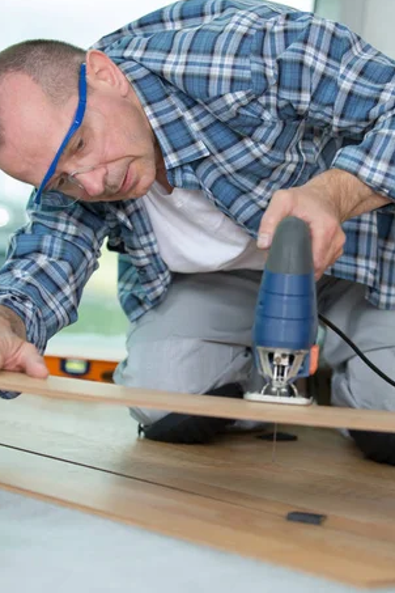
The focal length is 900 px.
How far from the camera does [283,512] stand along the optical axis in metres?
1.45

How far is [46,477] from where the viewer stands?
1.57 metres

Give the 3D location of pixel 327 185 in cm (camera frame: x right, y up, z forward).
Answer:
(23, 19, 155)

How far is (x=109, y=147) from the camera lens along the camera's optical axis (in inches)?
69.6

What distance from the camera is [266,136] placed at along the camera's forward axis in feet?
6.16

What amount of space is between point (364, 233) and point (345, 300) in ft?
0.95

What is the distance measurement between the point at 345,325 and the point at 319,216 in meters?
0.88

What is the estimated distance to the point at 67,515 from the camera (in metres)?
1.30

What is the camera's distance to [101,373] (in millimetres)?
2905

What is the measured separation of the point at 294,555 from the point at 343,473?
0.76 metres

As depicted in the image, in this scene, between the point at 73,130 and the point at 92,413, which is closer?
the point at 73,130

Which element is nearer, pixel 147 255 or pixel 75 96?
pixel 75 96

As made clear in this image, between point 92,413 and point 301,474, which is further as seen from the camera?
point 92,413

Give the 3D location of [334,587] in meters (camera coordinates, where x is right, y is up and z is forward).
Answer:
(0.16, -0.34, 1.04)

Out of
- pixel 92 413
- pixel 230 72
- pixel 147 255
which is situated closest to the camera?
pixel 230 72

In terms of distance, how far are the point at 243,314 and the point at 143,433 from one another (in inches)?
15.9

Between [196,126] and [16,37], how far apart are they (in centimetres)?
164

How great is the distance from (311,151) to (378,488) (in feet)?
2.42

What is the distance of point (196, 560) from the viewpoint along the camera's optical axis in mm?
1121

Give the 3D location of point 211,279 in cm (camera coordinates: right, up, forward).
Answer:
(4, 4, 235)

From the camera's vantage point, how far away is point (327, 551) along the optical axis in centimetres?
120

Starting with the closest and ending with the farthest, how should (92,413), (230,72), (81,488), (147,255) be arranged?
(81,488), (230,72), (147,255), (92,413)

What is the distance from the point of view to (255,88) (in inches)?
71.0
